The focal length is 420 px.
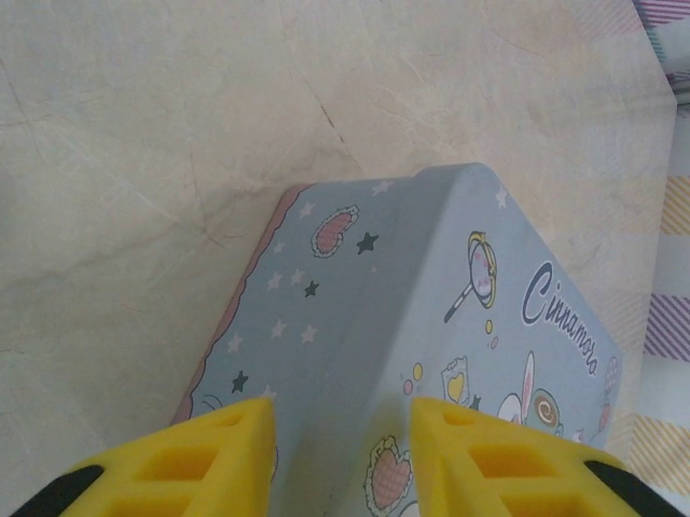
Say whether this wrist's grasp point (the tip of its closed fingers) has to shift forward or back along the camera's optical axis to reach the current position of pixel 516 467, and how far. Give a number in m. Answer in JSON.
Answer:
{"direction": "back", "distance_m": 0.022}

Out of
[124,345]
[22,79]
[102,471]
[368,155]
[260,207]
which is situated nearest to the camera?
[102,471]

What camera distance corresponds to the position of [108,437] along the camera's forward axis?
12.3 centimetres

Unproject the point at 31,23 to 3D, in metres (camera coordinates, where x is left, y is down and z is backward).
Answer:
(0.076, -0.059, -0.104)

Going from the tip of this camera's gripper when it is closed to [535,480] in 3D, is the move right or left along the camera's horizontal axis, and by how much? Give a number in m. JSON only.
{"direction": "right", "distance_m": 0.026}

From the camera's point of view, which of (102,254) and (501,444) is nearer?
(501,444)

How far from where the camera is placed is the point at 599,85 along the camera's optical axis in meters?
0.372

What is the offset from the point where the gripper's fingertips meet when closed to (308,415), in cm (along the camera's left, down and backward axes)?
(0.8, 0.0, -0.2)

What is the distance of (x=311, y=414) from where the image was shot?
0.095 meters

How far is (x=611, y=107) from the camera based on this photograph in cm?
39.7

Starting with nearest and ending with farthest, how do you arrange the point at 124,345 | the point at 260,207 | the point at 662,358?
1. the point at 124,345
2. the point at 260,207
3. the point at 662,358

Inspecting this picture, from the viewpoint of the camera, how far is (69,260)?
113 millimetres

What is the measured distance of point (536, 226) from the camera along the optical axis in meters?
0.305

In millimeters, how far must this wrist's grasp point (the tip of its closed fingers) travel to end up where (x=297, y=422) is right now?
11

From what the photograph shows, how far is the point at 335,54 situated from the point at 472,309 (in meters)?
0.118

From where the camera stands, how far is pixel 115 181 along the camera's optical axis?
119 mm

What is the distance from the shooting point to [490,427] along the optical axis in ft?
0.244

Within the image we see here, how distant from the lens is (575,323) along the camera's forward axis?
6.04 inches

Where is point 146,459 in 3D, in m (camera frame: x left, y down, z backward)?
(0.030, 0.031, -0.065)

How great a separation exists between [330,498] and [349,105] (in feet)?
0.476

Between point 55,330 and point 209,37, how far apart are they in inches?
3.89

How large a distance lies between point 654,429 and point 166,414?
27.56 inches

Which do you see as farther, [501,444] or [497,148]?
[497,148]

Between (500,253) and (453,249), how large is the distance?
2.1 centimetres

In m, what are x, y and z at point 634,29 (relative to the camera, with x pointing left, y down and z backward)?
(-0.300, -0.234, -0.425)

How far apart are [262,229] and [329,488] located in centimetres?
9.2
